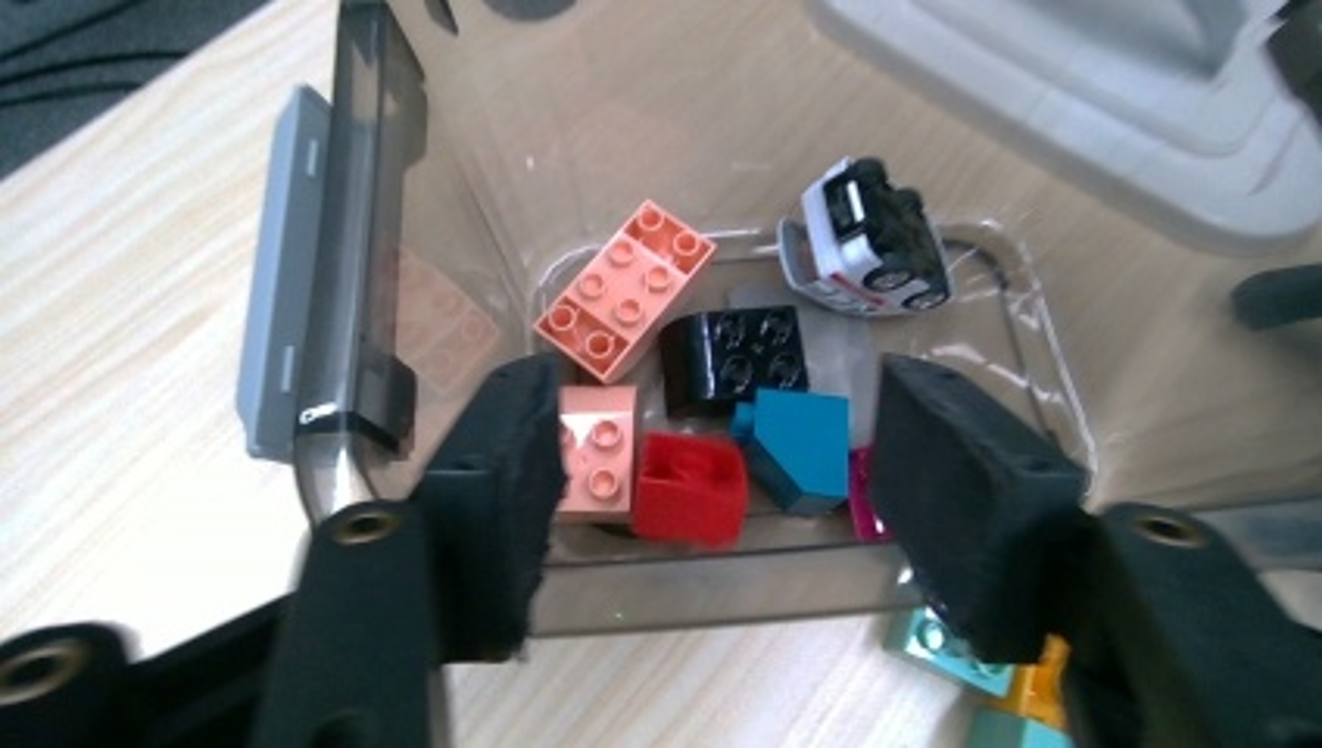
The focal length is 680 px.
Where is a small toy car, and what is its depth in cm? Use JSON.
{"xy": [865, 257], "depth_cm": 20.7}
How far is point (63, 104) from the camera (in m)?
1.104
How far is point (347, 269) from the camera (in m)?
0.124
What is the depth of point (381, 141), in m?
0.138
